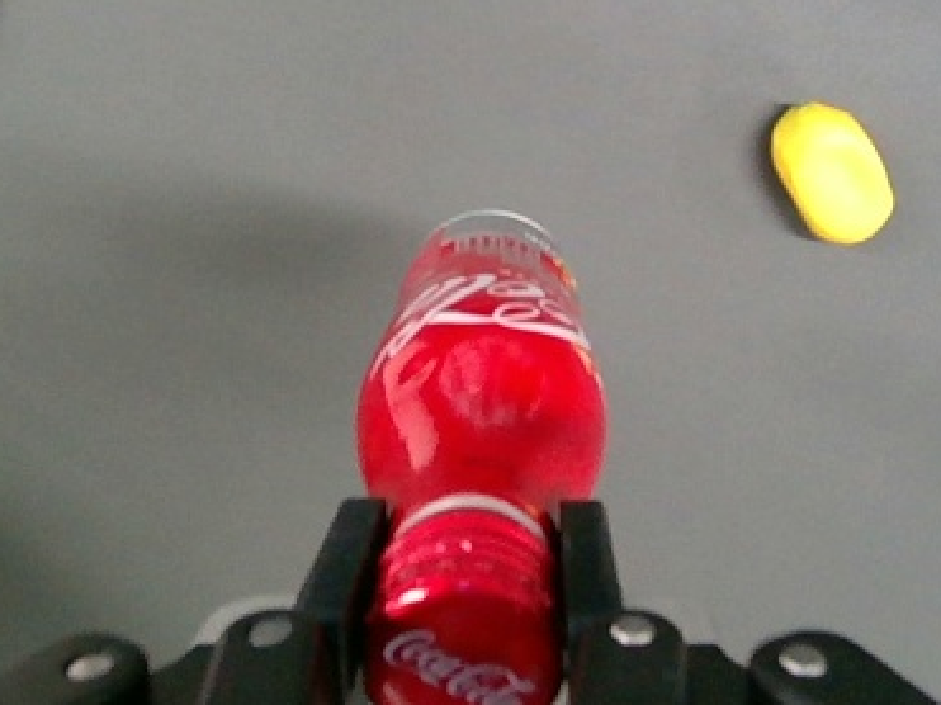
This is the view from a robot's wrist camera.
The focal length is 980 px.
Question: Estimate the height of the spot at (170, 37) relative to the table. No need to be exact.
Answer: Approximately 0 mm.

